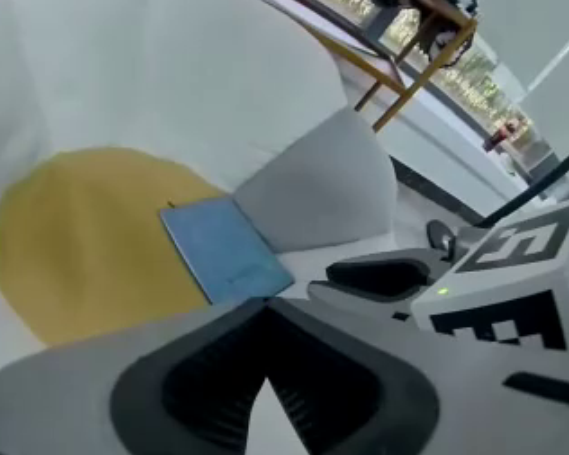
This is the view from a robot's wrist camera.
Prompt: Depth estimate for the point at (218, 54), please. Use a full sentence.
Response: The point at (218, 54) appears at a camera distance of 41.5 cm.

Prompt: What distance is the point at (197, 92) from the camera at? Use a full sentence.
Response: The point at (197, 92) sits 43.3 cm from the camera.

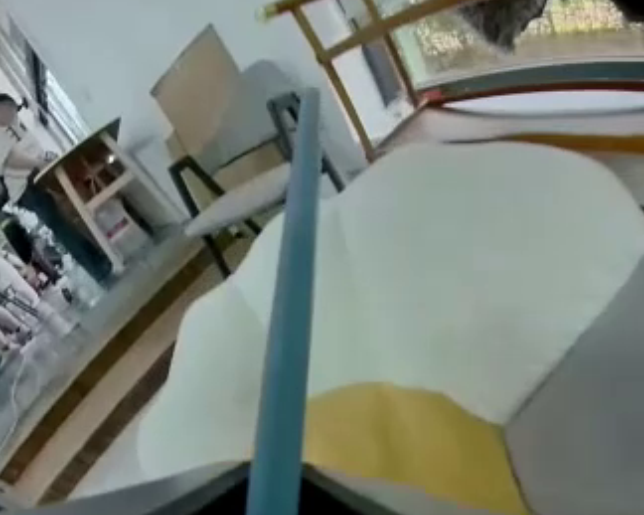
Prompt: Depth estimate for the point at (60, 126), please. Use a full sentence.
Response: The point at (60, 126) appears at a camera distance of 360.6 cm.

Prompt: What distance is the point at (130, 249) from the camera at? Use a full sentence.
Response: The point at (130, 249) sits 197.3 cm from the camera.

